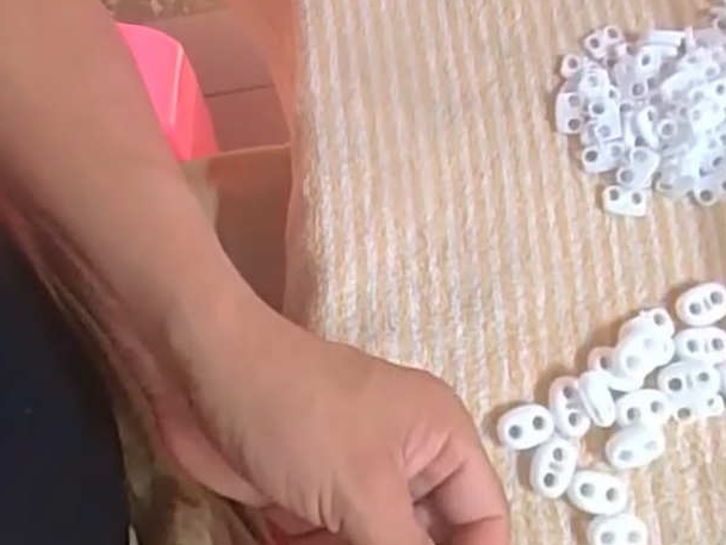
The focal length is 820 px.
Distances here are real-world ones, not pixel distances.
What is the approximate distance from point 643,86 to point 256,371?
0.217m

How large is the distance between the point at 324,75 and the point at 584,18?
0.124 meters

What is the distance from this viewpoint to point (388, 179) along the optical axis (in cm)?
35.7

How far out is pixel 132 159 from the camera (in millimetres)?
282

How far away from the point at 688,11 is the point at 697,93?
5.4 cm

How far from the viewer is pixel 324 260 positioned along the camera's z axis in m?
0.348

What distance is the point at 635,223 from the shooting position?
1.196ft

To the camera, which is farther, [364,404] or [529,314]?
[529,314]

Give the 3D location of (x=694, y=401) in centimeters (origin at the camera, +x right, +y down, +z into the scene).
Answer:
(13.1, 4.8, 35.3)

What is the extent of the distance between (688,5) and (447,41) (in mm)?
117

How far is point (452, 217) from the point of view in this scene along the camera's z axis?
0.357 m

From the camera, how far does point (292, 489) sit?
26.2cm

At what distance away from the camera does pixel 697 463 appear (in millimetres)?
355

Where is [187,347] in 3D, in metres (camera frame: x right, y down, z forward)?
(-0.057, 0.023, 0.268)

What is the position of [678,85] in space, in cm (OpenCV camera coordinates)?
(13.6, -8.3, 35.9)

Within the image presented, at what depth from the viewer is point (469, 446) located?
0.297m

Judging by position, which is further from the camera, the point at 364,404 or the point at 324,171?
the point at 324,171

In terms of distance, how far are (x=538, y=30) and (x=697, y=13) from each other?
7.8 cm

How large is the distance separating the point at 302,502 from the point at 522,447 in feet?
0.371

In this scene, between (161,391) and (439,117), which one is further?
(439,117)

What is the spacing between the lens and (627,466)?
34.4cm
